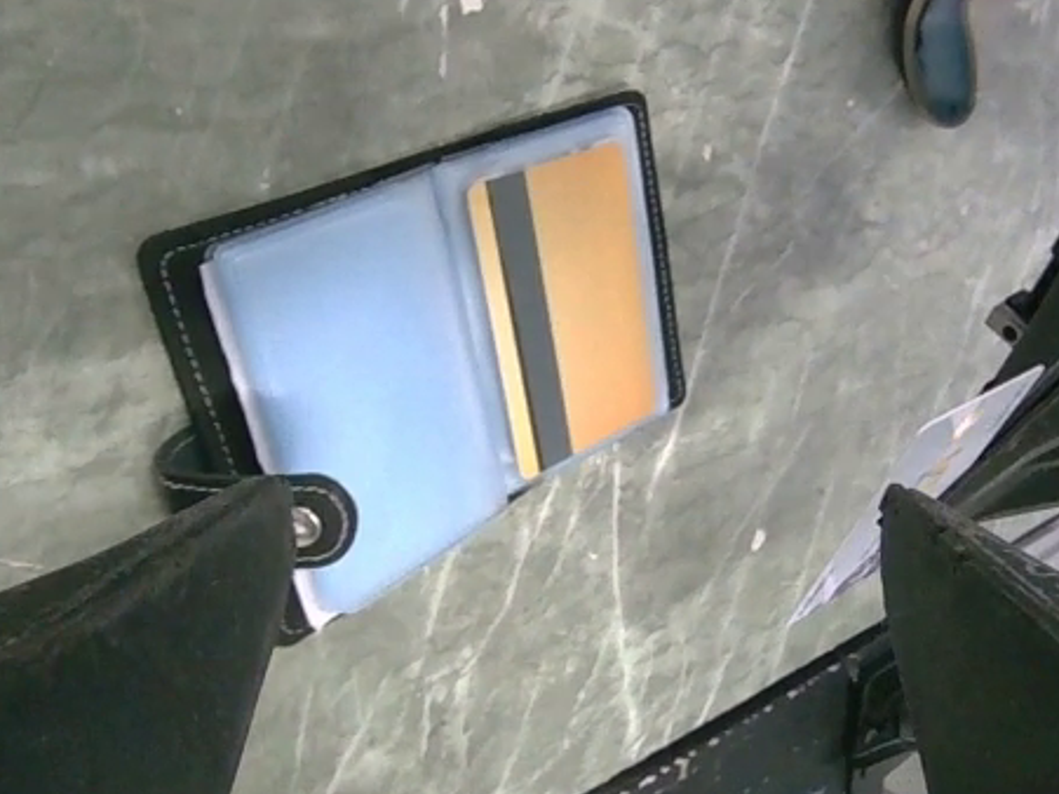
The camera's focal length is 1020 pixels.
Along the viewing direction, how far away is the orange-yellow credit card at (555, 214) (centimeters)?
Somewhere near 27.7 centimeters.
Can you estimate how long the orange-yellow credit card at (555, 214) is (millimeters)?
85 millimeters.
